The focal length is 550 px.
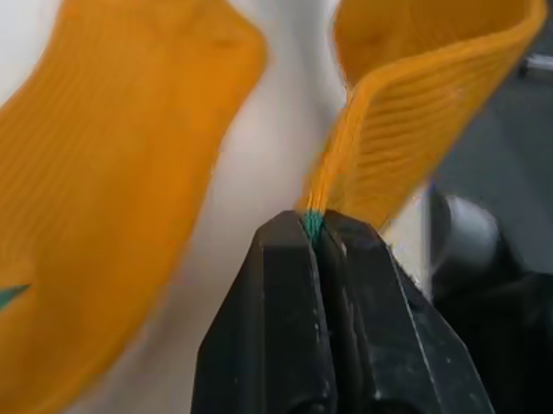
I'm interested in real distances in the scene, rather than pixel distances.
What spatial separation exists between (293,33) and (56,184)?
0.481ft

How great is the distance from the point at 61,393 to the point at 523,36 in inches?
5.49

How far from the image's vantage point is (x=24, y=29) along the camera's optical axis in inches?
7.90

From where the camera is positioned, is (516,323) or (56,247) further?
(516,323)

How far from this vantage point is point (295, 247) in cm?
7.7

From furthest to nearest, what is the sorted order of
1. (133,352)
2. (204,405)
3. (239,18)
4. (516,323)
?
(516,323) > (239,18) > (133,352) > (204,405)

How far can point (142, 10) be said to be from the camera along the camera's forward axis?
22.3cm

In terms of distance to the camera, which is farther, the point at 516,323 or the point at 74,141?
the point at 516,323

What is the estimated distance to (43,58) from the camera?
18.9 cm

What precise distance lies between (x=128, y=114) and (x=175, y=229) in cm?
4.6

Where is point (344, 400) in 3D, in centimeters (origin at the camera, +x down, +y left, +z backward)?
(2.2, -0.8, -6.3)

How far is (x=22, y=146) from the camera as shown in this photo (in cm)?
16.5

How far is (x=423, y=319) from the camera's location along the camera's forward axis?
0.068m

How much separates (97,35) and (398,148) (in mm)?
137

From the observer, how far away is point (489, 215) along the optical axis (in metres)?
0.416

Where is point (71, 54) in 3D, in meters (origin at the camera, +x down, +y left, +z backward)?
(-0.056, 0.075, -0.195)

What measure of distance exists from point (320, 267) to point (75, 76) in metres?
0.143

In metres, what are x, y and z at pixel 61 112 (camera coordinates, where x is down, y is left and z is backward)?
(-0.031, 0.072, -0.178)

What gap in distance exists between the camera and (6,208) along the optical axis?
0.496 feet

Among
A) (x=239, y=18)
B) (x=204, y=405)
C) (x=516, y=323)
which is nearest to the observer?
(x=204, y=405)

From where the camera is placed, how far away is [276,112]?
0.225m

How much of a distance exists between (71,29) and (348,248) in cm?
16.9

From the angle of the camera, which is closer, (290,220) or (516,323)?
(290,220)
